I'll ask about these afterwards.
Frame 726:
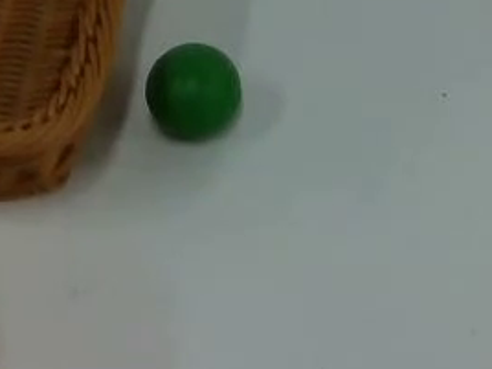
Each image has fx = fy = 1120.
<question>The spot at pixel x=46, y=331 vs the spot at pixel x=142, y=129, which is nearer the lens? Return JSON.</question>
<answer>{"result": "spot at pixel x=46, y=331"}</answer>
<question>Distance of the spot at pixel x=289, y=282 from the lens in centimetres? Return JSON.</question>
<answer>{"result_cm": 47.5}</answer>
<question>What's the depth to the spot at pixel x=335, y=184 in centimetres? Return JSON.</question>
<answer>{"result_cm": 51.1}</answer>
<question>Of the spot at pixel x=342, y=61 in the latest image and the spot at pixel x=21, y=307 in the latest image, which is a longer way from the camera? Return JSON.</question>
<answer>{"result": "spot at pixel x=342, y=61 in the latest image"}</answer>
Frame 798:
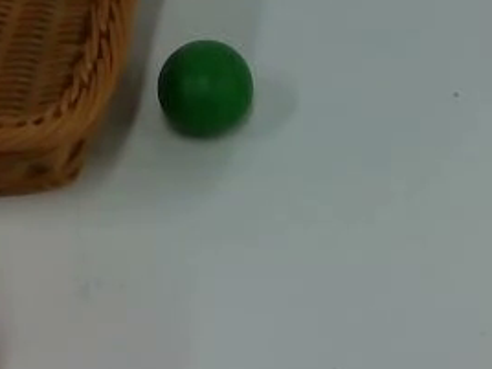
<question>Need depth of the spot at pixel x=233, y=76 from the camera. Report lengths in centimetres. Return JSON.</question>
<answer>{"result_cm": 51.5}</answer>
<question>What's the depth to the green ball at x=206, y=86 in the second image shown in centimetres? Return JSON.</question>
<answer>{"result_cm": 51.1}</answer>
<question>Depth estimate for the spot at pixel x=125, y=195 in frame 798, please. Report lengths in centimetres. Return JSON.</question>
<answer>{"result_cm": 51.0}</answer>
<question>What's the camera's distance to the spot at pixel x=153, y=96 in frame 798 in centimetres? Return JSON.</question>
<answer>{"result_cm": 55.3}</answer>
